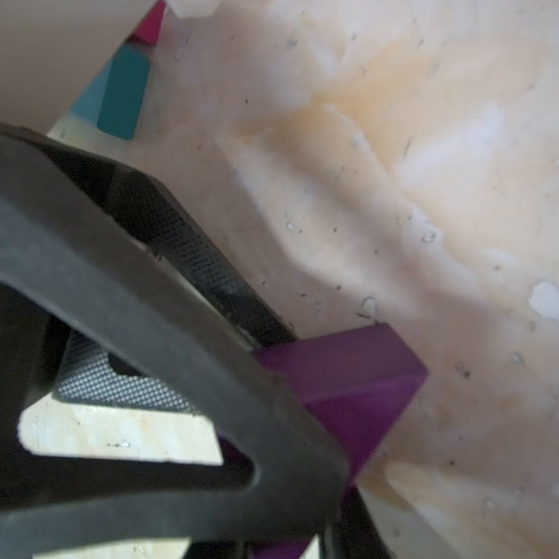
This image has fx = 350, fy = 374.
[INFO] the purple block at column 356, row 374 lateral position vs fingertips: right 15 millimetres
